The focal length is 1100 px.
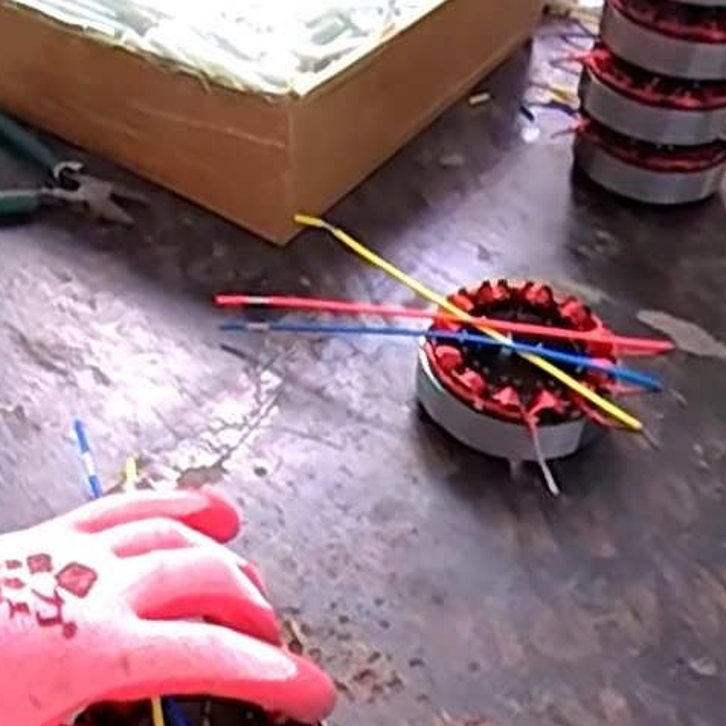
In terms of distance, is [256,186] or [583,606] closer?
[583,606]

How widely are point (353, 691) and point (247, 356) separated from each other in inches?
6.88

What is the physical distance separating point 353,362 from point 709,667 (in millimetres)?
203

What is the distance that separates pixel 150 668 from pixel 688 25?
0.429 m

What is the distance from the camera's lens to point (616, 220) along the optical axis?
0.628 meters

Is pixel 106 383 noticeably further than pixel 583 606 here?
Yes

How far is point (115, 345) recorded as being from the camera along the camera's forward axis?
520 mm

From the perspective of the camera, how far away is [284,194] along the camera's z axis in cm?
57.3

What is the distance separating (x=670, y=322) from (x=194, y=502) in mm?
285

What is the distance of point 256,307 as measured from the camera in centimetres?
52.5

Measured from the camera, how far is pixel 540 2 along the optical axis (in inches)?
29.27

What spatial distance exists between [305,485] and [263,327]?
3.61 inches

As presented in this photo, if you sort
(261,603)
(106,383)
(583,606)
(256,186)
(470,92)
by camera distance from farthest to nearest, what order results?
(470,92), (256,186), (106,383), (583,606), (261,603)

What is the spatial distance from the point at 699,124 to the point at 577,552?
26.3cm

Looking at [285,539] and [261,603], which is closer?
[261,603]

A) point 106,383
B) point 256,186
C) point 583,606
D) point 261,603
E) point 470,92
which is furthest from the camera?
point 470,92

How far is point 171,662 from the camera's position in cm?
32.5

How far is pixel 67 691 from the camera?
316 mm

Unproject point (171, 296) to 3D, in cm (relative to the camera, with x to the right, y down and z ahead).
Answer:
(-9.6, -3.3, 55.0)

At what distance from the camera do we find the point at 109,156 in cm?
62.3

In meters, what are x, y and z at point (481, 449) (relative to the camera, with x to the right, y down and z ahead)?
(0.051, 0.037, 0.485)

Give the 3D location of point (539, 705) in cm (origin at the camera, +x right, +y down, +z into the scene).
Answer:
(6.4, 12.4, 41.1)

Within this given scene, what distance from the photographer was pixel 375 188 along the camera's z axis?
62.7 cm
